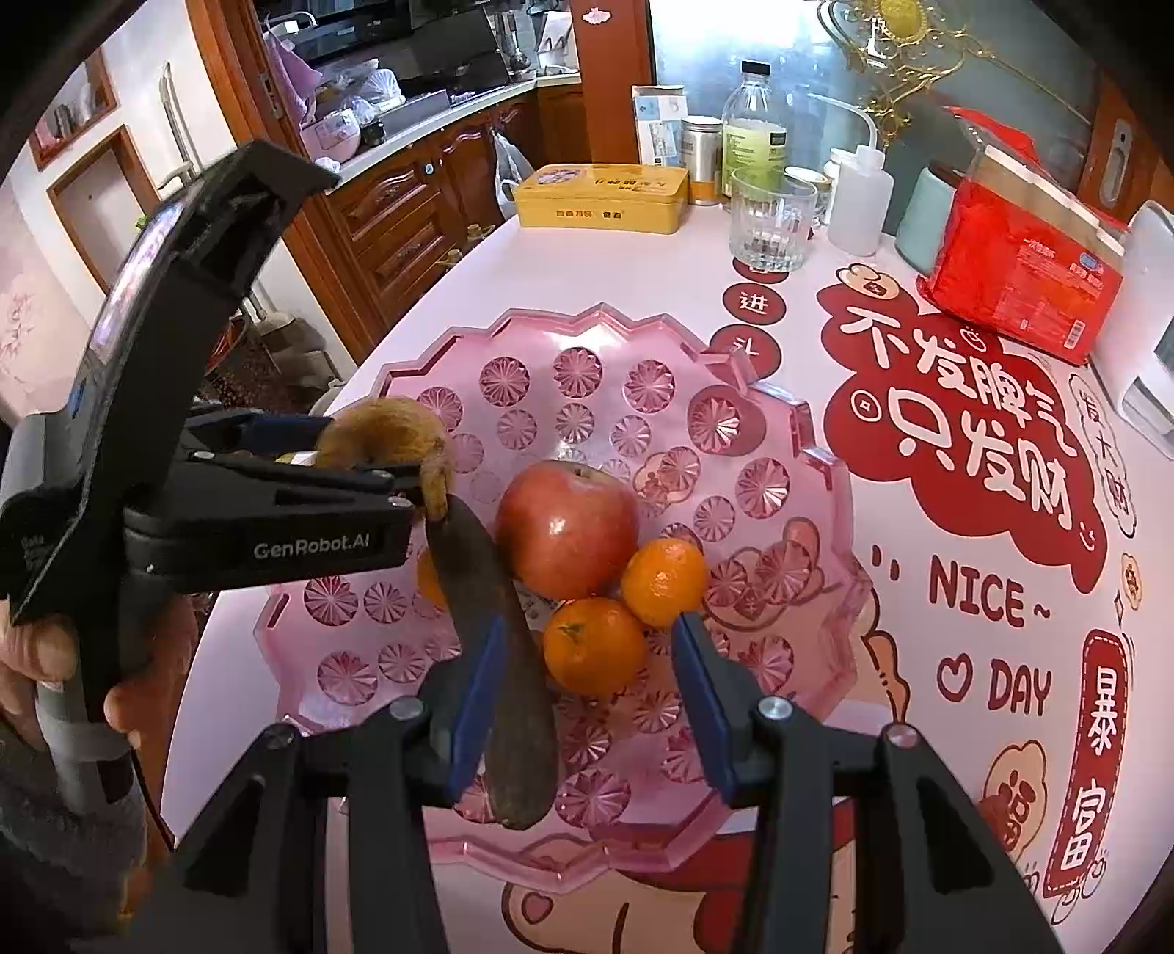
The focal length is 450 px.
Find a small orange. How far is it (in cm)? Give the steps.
Position in the image: (593, 643)
Edges: (557, 610), (629, 683)
Size in the image = √((629 − 557)² + (683 − 610)²) = 103 px
Real size ≈ 4.4 cm
Depth = focal length × real size / size in the image = 450 × 4.4 / 103 = 19.2 cm
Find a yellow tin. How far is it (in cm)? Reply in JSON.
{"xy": [560, 197], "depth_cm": 40.1}
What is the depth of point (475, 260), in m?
0.419
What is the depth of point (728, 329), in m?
0.323
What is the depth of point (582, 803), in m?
0.141
